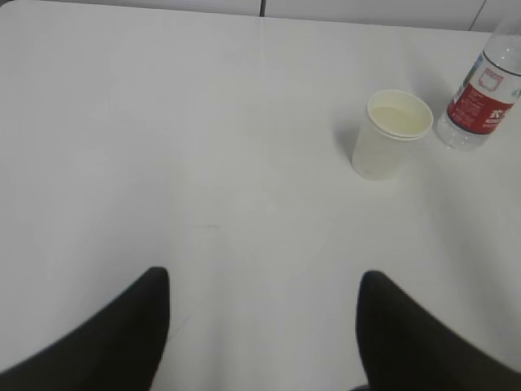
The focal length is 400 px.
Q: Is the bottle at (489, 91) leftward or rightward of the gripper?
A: right
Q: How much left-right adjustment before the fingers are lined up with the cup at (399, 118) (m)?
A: right 0.138
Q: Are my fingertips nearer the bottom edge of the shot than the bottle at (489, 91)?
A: yes
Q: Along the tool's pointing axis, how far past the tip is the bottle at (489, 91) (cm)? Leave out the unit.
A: 33.4
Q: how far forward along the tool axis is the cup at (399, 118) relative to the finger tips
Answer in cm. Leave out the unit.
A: 30.8
